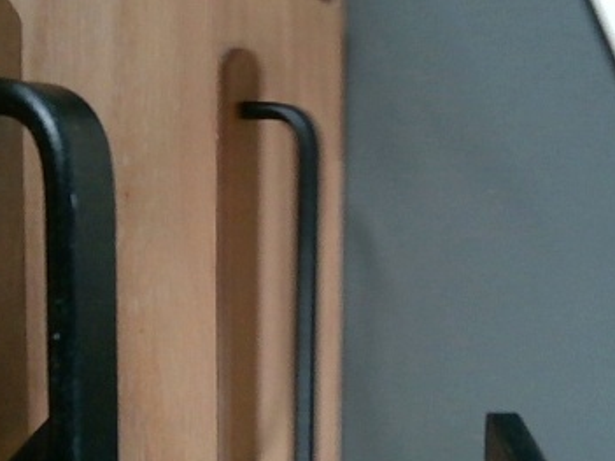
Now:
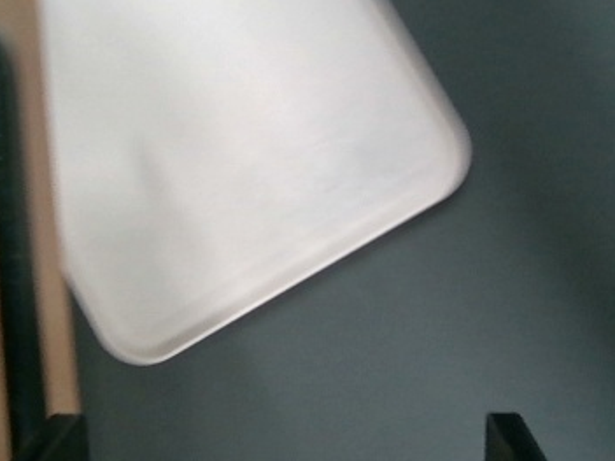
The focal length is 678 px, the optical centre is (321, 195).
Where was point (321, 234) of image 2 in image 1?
out of view
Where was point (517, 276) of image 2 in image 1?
out of view
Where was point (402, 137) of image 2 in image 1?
out of view
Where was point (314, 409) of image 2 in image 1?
out of view
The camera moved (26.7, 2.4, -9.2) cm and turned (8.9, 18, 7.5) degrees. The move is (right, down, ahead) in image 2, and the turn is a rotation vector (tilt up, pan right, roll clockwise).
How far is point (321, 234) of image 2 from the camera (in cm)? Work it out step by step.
Match in image 1: out of view, so can't triangulate
Depth ≈ 45.7 cm
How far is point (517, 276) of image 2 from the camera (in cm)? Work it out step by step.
Match in image 1: out of view, so can't triangulate
Depth ≈ 44.6 cm
